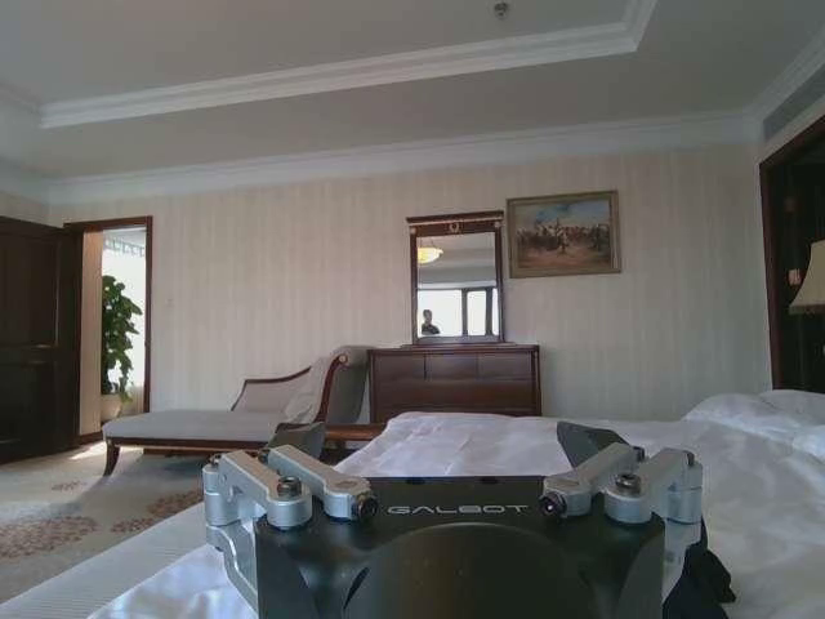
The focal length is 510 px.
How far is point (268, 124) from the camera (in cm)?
351.3
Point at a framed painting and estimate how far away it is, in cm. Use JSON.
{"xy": [562, 235], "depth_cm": 367.9}
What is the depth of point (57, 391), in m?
4.321
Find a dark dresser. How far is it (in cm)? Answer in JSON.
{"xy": [468, 377], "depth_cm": 330.8}
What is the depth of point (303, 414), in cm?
326.1
